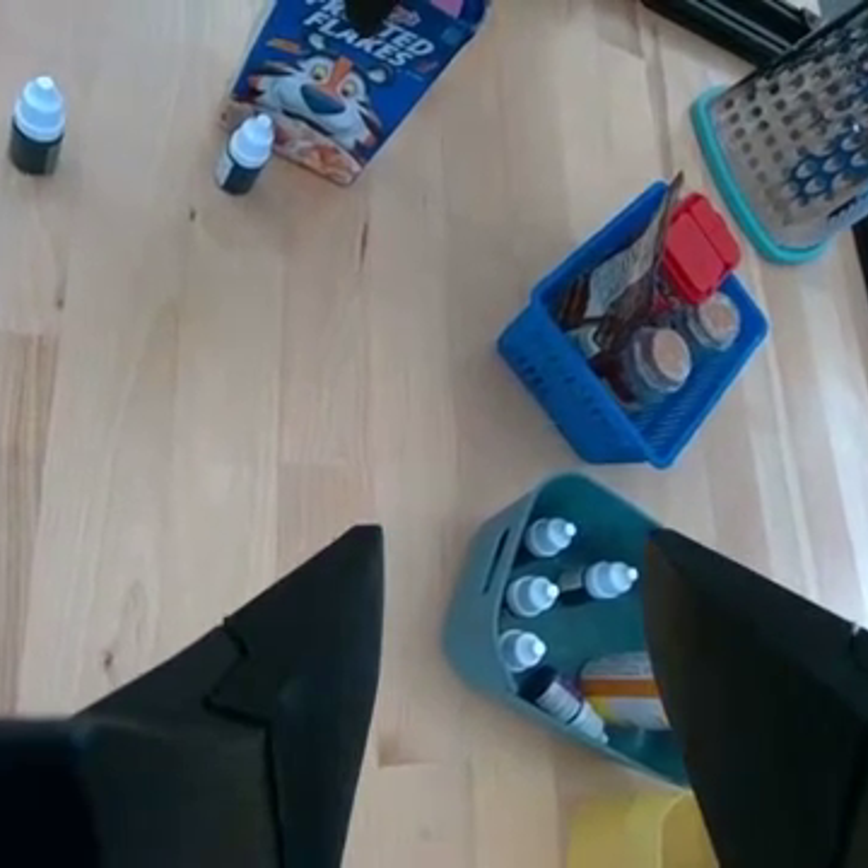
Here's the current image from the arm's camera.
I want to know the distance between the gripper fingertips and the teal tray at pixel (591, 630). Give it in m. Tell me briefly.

The gap is 0.321 m.

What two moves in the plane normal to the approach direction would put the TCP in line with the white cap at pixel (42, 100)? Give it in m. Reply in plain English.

0.168 m to the left and 0.070 m up, then it's aligned.

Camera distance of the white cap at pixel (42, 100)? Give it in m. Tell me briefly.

Roughly 0.301 m.

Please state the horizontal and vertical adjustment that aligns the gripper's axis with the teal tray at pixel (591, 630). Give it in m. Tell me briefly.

Shift 0.065 m to the right and 0.187 m down.

